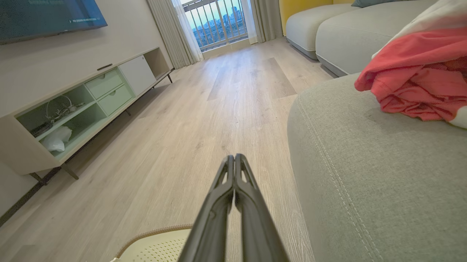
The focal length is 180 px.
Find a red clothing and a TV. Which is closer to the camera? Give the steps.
Red clothing: at (414, 75), depth ≈ 22.3 cm
TV: at (33, 18), depth ≈ 124.1 cm
Comparison: 22.3 < 124.1
Answer: red clothing
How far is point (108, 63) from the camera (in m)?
2.005
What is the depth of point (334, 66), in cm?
116.8
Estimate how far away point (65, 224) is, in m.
0.834
